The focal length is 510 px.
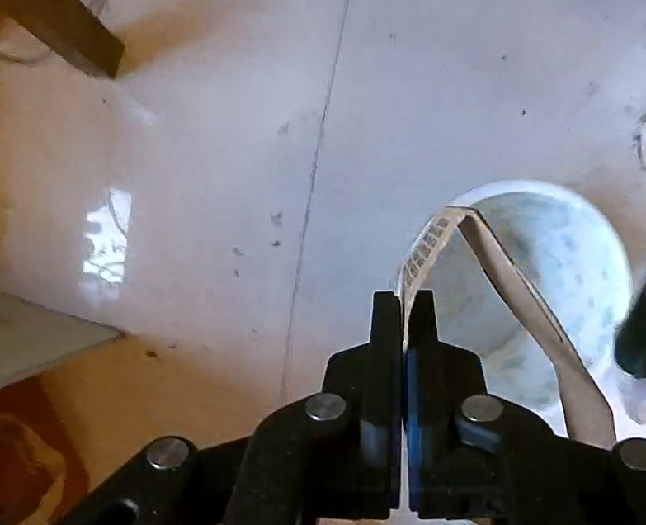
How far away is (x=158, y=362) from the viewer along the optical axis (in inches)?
21.02

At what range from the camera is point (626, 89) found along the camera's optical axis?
1.678 feet

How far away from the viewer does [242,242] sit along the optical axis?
52.8 centimetres

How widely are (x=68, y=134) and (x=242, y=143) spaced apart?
0.724 feet

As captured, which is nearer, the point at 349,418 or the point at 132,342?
the point at 349,418

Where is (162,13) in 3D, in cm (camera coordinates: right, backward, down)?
(-20.1, -52.9, -28.3)

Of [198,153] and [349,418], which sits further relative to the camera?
[198,153]

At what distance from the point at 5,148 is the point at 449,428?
642 mm

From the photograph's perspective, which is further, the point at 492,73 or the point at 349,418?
the point at 492,73

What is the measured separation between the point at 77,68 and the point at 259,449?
59.9 centimetres

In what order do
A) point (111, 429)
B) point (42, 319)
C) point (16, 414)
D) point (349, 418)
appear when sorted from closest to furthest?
point (349, 418) → point (16, 414) → point (42, 319) → point (111, 429)

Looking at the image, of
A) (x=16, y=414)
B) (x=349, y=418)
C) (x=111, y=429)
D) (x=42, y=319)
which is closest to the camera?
(x=349, y=418)

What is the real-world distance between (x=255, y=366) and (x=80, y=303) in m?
0.21

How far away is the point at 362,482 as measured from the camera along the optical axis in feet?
0.24

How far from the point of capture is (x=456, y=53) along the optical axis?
20.40 inches

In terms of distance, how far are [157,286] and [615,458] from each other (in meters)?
0.52

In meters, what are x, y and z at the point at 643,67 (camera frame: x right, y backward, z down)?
(0.402, -0.510, -0.238)

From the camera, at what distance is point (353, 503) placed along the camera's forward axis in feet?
0.24

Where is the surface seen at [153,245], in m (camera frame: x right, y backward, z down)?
(-0.185, -0.532, -0.014)

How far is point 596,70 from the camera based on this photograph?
1.680 ft

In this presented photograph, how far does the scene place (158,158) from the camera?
531 millimetres

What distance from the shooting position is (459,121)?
51.9 centimetres
